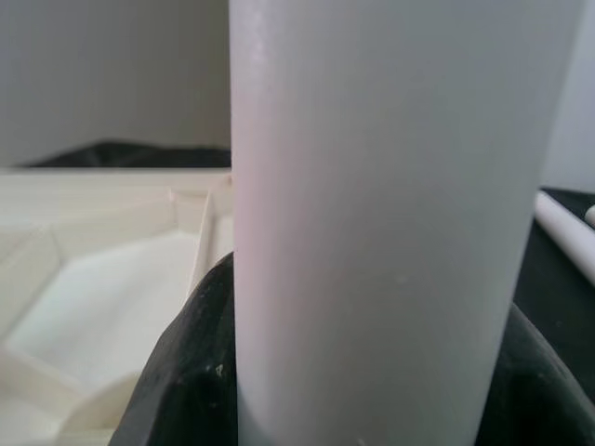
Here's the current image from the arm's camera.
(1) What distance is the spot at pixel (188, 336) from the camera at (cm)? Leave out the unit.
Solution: 6.2
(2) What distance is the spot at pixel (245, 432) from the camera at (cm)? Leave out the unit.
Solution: 6.1
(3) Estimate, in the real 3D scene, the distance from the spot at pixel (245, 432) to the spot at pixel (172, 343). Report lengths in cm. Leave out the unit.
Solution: 1.9
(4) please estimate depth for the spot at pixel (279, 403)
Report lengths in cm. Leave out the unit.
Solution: 5.5
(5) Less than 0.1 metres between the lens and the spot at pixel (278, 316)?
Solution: yep
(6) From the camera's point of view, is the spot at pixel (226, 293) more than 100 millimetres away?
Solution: nope
